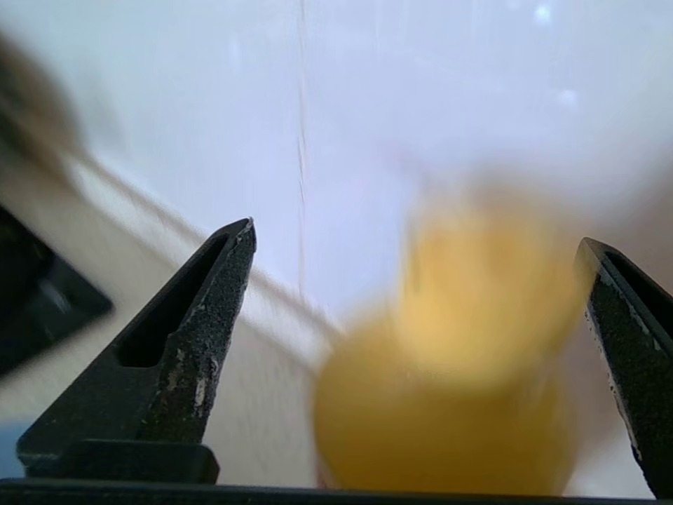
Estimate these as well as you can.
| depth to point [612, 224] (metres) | 0.161 |
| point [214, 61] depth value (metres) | 0.258 |
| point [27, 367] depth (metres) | 0.317 |
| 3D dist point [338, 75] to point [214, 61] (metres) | 0.088 |
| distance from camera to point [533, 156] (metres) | 0.169 |
